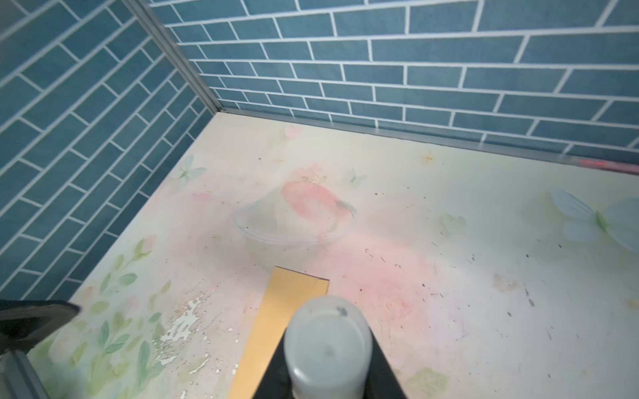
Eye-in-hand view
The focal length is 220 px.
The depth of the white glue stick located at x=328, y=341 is 64 millimeters.
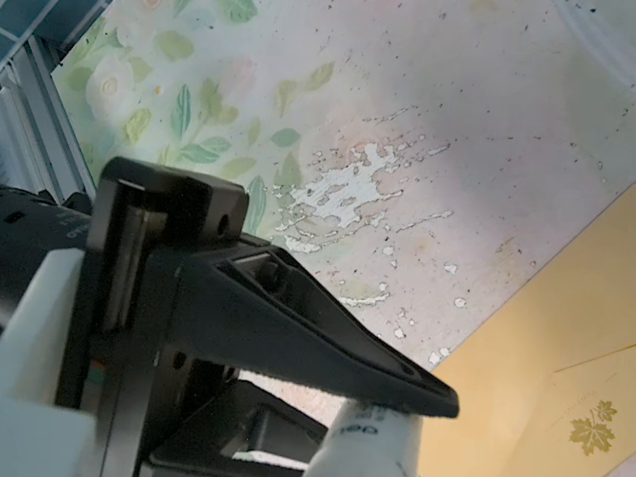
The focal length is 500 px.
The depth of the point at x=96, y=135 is 540 millimeters.
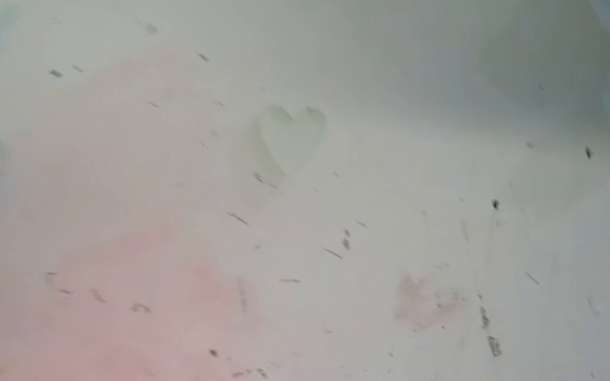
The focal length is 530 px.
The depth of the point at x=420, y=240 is 264 millimeters.
